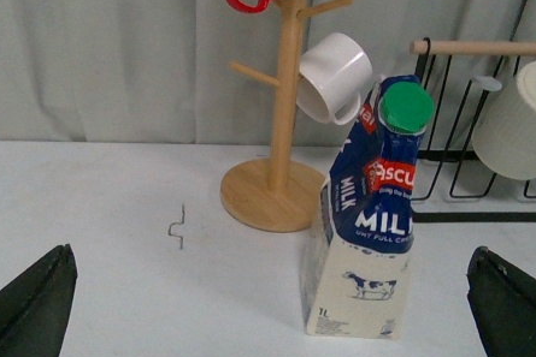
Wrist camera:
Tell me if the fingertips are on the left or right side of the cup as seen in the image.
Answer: left
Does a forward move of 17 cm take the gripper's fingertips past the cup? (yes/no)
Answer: No.
